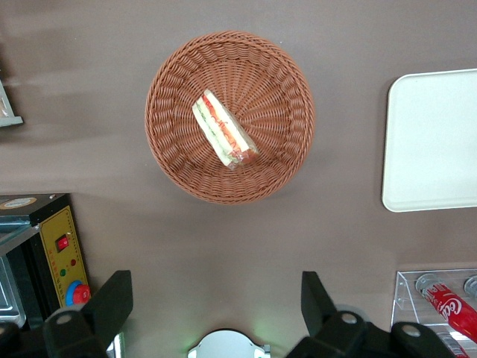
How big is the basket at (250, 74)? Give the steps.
Actual span: about 29.0 cm
Edges: (229, 31), (229, 203)
Span in pixels = 203 - 31 = 172 px
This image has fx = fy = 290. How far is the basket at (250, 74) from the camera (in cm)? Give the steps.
Depth = focal length * actual span / span in pixels = 290 * 29.0 / 172 = 48.9 cm
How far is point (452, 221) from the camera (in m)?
0.60
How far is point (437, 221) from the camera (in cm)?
60.2
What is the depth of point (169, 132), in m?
0.54
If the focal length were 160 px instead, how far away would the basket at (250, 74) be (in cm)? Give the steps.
Depth = focal length * actual span / span in pixels = 160 * 29.0 / 172 = 27.0 cm
